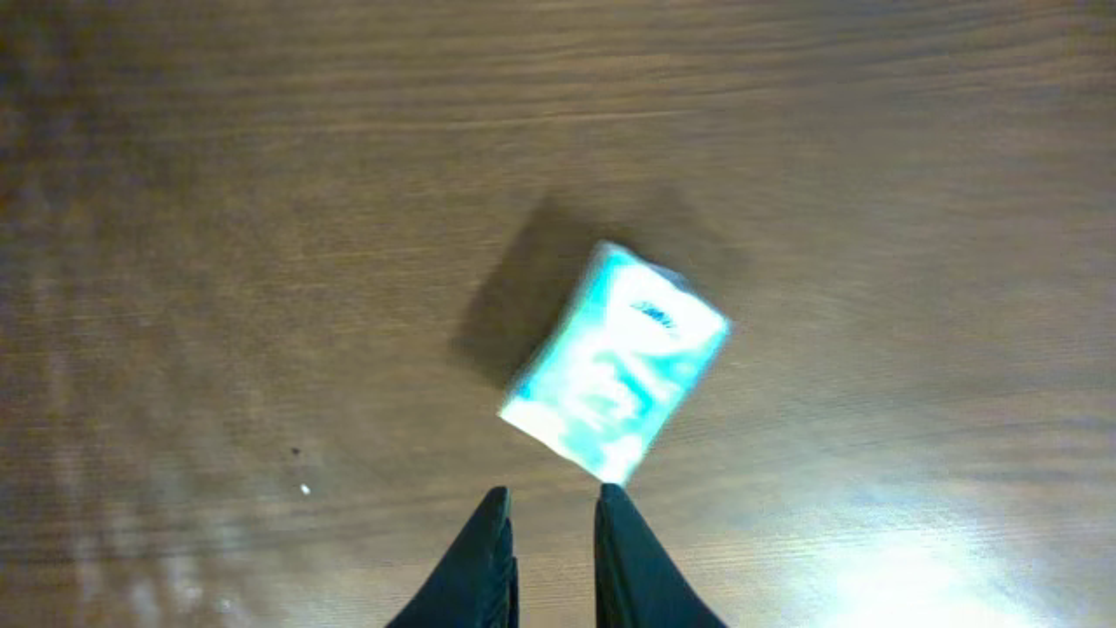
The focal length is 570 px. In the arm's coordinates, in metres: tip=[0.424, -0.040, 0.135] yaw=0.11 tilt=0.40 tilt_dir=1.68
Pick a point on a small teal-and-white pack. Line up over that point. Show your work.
Small teal-and-white pack: at (611, 375)
Spot straight below the gripper: (556, 393)
Error right in the picture ≈ 0.020 m
Error up in the picture ≈ 0.007 m
Picture right, in the arm's axes = (cos(yaw), sin(yaw)) = (cos(0.11), sin(0.11)) = (0.994, 0.110)
Picture up, in the arm's axes = (-sin(yaw), cos(yaw)) = (-0.110, 0.994)
Move = error right × picture right + error up × picture up = 0.020 × (0.994, 0.110) + 0.007 × (-0.110, 0.994) = (0.019, 0.009) m
New position = tip + move = (0.424, -0.040) + (0.019, 0.009) = (0.443, -0.031) m
Length of the move = √(0.019² + 0.009²) = 0.021 m
Lined up before the move (within 0.02 m)? 0.021 ≥ 0.02, so no
